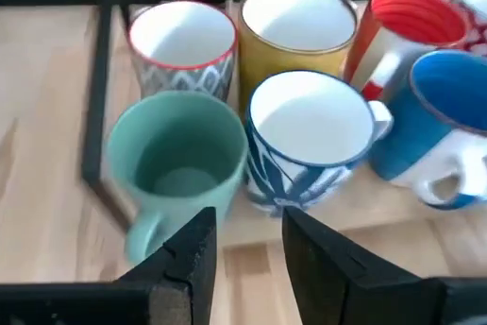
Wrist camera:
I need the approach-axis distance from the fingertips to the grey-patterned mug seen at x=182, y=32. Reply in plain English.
The forward offset of the grey-patterned mug seen at x=182, y=32 from the gripper's fingertips along the gripper's axis is 19.1 cm.

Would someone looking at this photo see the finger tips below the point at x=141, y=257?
No.

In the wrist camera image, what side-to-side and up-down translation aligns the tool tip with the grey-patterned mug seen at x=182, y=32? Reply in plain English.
The alignment correction needed for the grey-patterned mug seen at x=182, y=32 in the gripper frame is 4.5 cm left and 7.2 cm up.

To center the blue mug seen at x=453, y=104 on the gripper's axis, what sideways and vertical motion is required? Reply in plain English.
For a straight-on approach to the blue mug seen at x=453, y=104, shift the end effector 18.7 cm right and 1.5 cm up.

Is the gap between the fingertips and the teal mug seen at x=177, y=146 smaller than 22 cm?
Yes

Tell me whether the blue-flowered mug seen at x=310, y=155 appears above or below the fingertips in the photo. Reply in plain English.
In the photo, the blue-flowered mug seen at x=310, y=155 is above the fingertips.

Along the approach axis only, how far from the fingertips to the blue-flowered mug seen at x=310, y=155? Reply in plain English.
The gripper's remaining advance to be level with the blue-flowered mug seen at x=310, y=155 is 8.4 cm.

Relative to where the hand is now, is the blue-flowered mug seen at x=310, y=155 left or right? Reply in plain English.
To reach the blue-flowered mug seen at x=310, y=155, the hand has to go right.

